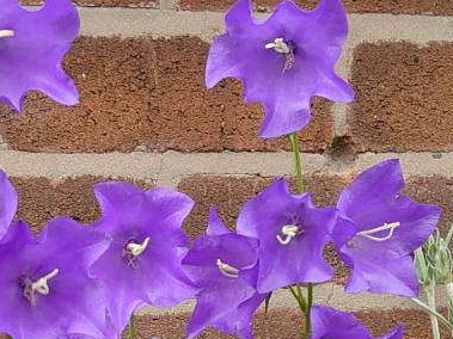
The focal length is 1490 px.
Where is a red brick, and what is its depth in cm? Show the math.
Pixel: (148, 104)
Endpoints: (7, 118), (330, 111)
Size in pixels = √((330 - 7)² + (118 - 111)²) = 323 px
True size ≈ 22.8 cm
Distance from the camera = focal length × true size / size in pixels = 1490 × 22.8 / 323 = 105.2 cm
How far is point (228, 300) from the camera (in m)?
0.760
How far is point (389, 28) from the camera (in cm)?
107.5
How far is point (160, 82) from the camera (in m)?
1.051
